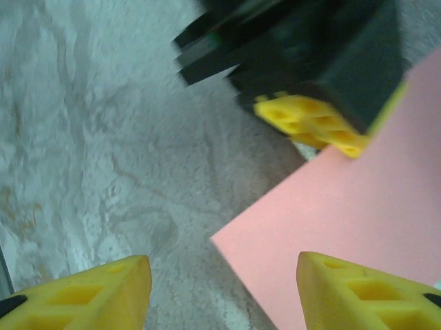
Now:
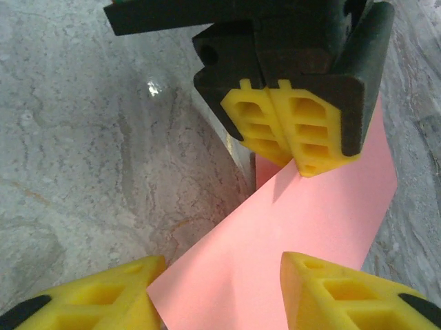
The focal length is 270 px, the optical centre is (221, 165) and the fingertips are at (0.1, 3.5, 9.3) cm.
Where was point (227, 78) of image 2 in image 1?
[250, 97]
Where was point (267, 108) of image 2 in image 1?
[285, 110]
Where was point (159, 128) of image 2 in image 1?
[233, 139]
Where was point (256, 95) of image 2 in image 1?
[272, 104]
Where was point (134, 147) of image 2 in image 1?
[216, 155]
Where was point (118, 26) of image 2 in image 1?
[189, 79]
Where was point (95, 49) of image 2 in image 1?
[185, 93]
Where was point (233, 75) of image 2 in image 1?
[252, 95]
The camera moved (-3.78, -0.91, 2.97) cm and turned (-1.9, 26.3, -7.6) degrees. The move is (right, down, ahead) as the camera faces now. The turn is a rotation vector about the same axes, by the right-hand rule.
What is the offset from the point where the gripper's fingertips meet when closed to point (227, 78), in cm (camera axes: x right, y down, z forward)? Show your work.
Same point in image 1: (250, 97)
Lens distortion: small
With the camera's turn undone = (250, 97) rotated by (1.9, -26.3, 7.6) degrees = (132, 80)
Parallax in x = 132 - 227 = -95 px
Pixels from centre = 132 - 221 = -89 px
Depth = (focal length * move right - pixels from centre * move ahead) / parallax = (270 * (-3.78) - (-89) * 2.97) / (-95) = (-1020.6 - (-264.33)) / (-95) = -756.27 / (-95) = 8.0 cm
Right of the camera = (x - centre x) * depth / focal length = (227 - 221) * 8.0 / 270 = 0.2 cm
Down from the camera = (y - centre y) * depth / focal length = (78 - 165) * 8.0 / 270 = -2.6 cm
From the fingertips = (right, down, depth) - fingertips = (0.2, -2.6, 8.0) - (0.1, 3.5, 9.3) = (0.1, -6.1, -1.3) cm
Between the fingers? no
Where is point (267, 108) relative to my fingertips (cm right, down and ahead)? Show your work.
Same point in image 1: (285, 110)
Lens distortion: small
With the camera's turn undone = (285, 110) rotated by (1.9, -26.3, 7.6) degrees = (167, 102)
Parallax in x = 167 - 267 = -100 px
Pixels from centre = 167 - 221 = -54 px
Depth = (focal length * move right - pixels from centre * move ahead) / parallax = (270 * (-3.78) - (-54) * 2.97) / (-100) = (-1020.6 - (-160.38)) / (-100) = -860.22 / (-100) = 8.6 cm
Right of the camera = (x - centre x) * depth / focal length = (267 - 221) * 8.6 / 270 = 1.5 cm
Down from the camera = (y - centre y) * depth / focal length = (108 - 165) * 8.6 / 270 = -1.8 cm
From the fingertips = (right, down, depth) - fingertips = (1.5, -1.8, 8.6) - (0.1, 3.5, 9.3) = (1.4, -5.3, -0.7) cm
Between the fingers? no
